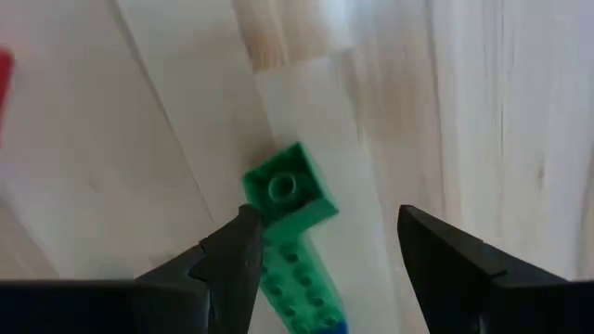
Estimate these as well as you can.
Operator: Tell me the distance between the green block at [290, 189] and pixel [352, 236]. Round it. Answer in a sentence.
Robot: The actual distance between the green block at [290, 189] and pixel [352, 236] is close to 6 centimeters.
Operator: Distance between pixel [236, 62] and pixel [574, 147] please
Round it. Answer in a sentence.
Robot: Pixel [236, 62] and pixel [574, 147] are 17 centimeters apart.
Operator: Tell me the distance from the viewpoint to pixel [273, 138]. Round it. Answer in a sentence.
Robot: Along the camera's viewing axis, pixel [273, 138] is 14 centimeters out.
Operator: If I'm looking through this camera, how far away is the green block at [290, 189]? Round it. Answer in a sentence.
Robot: The green block at [290, 189] appears at a camera distance of 13 centimeters.
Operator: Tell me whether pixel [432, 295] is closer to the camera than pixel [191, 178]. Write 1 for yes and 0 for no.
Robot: 1
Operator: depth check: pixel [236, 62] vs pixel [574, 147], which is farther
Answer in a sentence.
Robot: Of pixel [236, 62] and pixel [574, 147], the one farther from the camera is pixel [574, 147].
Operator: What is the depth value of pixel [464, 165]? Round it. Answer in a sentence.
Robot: The camera sees pixel [464, 165] at a depth of 15 centimeters.
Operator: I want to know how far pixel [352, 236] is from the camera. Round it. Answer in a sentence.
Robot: The distance from the camera to pixel [352, 236] comes out to 17 centimeters.
